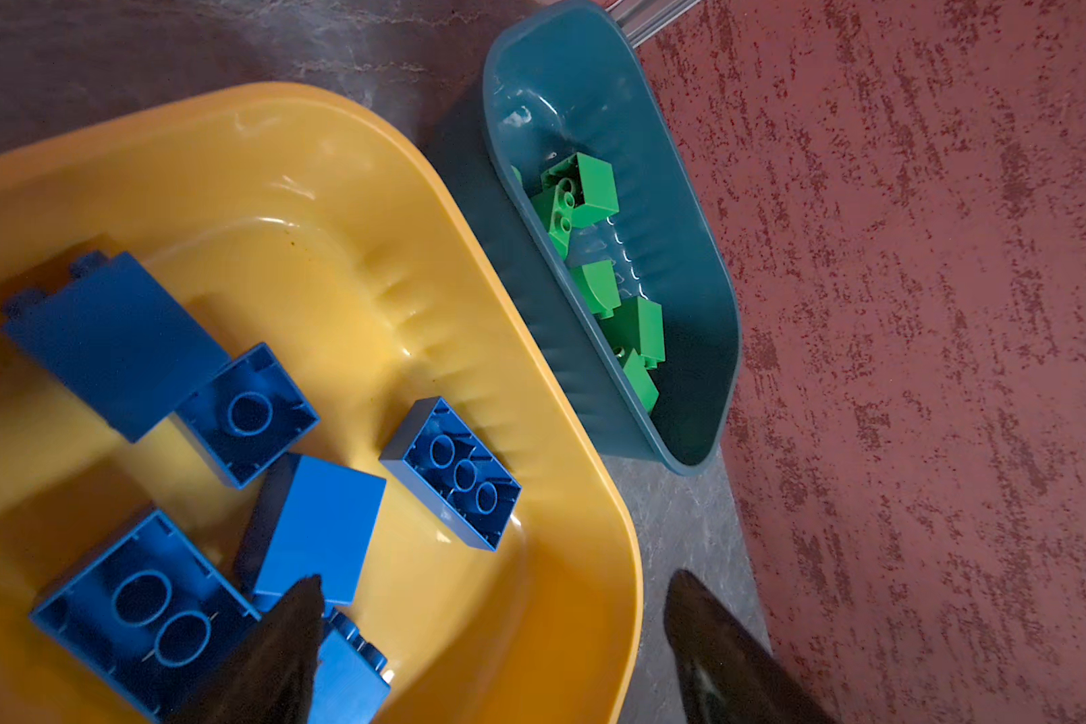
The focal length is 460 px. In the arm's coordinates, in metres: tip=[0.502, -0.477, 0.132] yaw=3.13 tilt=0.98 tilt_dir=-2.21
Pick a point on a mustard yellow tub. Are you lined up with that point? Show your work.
Mustard yellow tub: at (483, 329)
Going straight down, the gripper lands at: (334, 555)
Offset right in the picture ≈ 0.046 m
Offset up in the picture ≈ 0.077 m
Picture right, in the arm's axes = (cos(yaw), sin(yaw)) = (cos(3.13), sin(3.13)) = (-1.000, 0.012)
Picture up, in the arm's axes = (-sin(yaw), cos(yaw)) = (-0.012, -1.000)
Move = offset right × picture right + offset up × picture up = 0.046 × (-1.000, 0.012) + 0.077 × (-0.012, -1.000) = (-0.047, -0.076) m
Target = tip + move = (0.502, -0.477) + (-0.047, -0.076) = (0.455, -0.553) m
Length of the move = √((-0.047)² + (-0.076)²) = 0.089 m
Lined up (within 0.02 m)? 0.089 ≥ 0.02, so no
